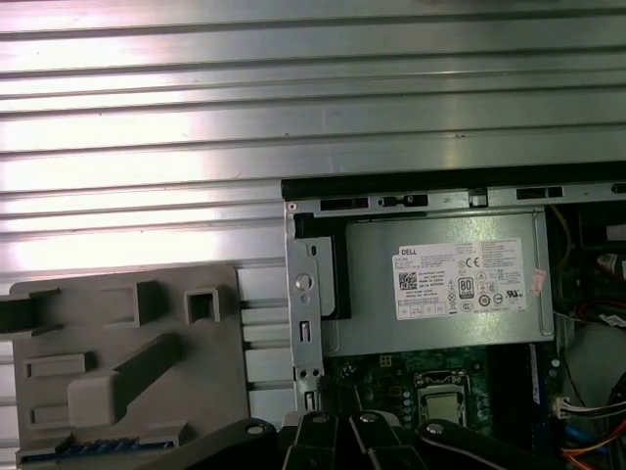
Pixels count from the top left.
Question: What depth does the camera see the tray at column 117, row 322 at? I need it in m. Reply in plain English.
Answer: From where the picture was taken, the tray at column 117, row 322 is about 0.353 m away.

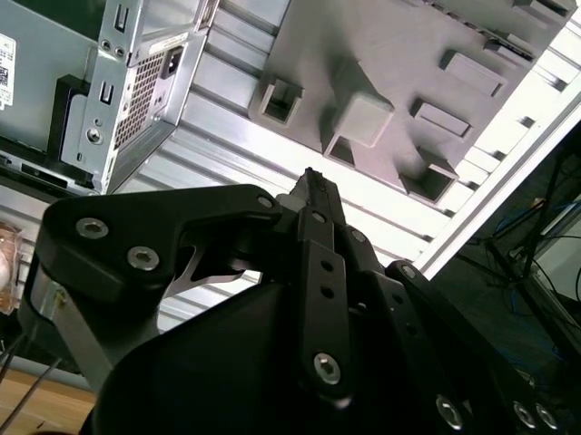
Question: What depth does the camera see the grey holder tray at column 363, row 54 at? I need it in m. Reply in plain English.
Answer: From where the picture was taken, the grey holder tray at column 363, row 54 is about 0.319 m away.

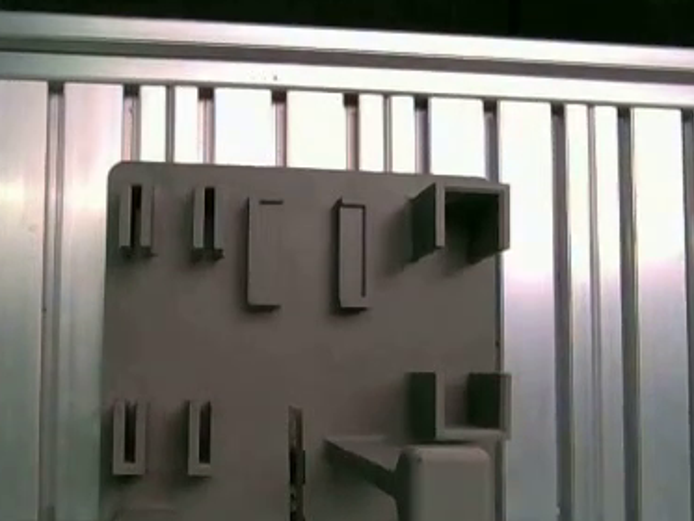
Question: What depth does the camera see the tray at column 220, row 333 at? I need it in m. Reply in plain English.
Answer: From where the picture was taken, the tray at column 220, row 333 is about 0.373 m away.

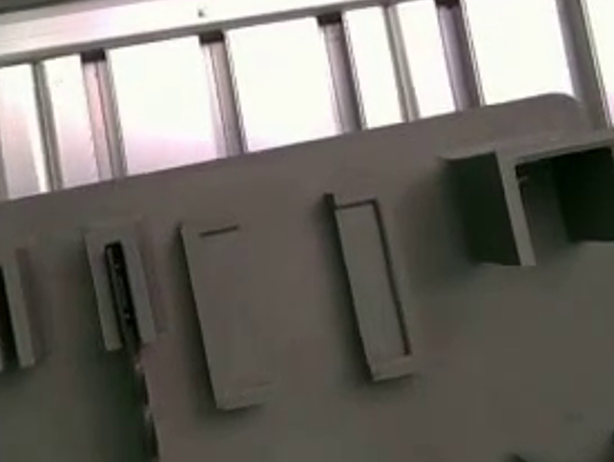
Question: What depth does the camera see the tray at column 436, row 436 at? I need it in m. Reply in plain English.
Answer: From where the picture was taken, the tray at column 436, row 436 is about 0.300 m away.

